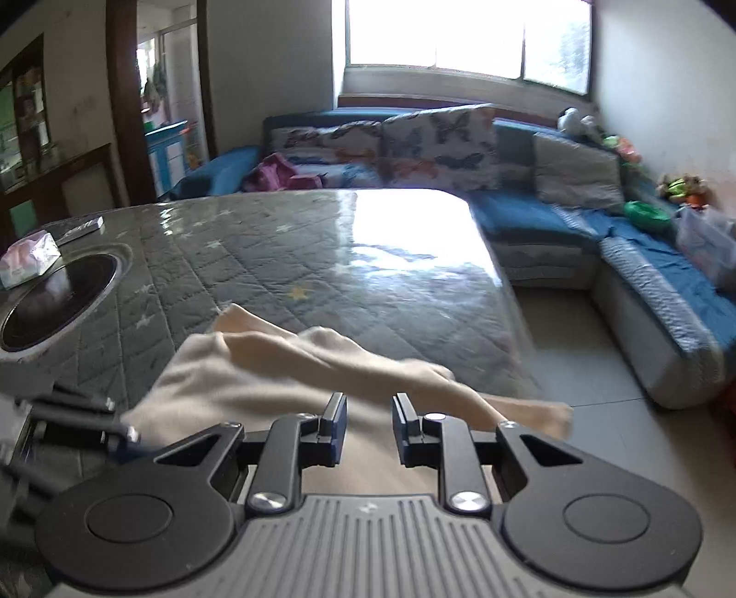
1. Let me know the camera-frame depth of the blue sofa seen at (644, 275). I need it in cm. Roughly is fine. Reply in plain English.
The distance from the camera to the blue sofa seen at (644, 275) is 101 centimetres.
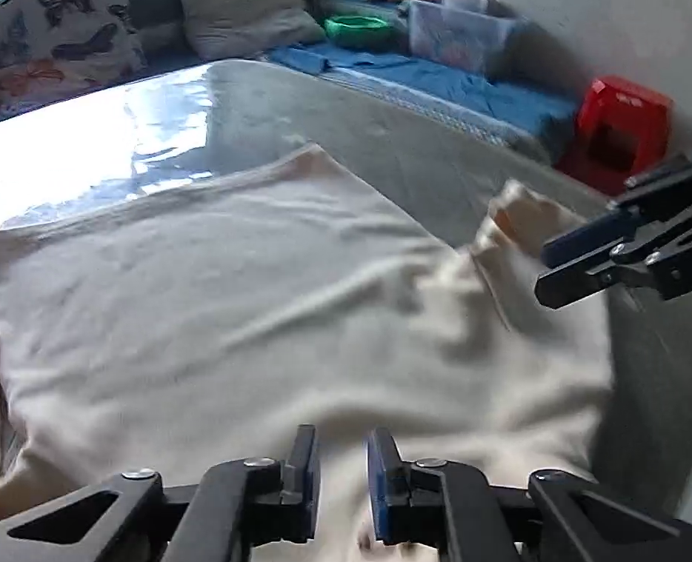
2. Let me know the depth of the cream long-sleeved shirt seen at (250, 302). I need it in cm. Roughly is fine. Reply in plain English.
The distance from the camera to the cream long-sleeved shirt seen at (250, 302) is 30 centimetres.
